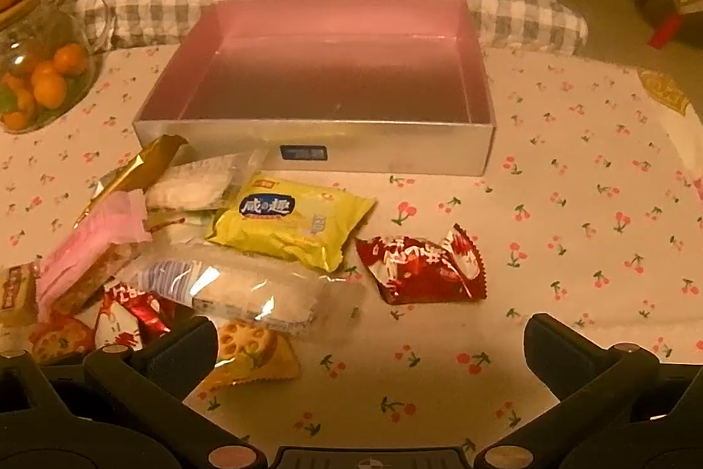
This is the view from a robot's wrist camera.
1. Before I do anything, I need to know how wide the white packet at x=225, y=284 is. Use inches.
1.4
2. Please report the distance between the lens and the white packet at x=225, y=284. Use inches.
9.0
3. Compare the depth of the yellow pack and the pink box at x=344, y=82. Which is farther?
pink box
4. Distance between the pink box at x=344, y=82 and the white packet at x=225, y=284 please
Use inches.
9.0
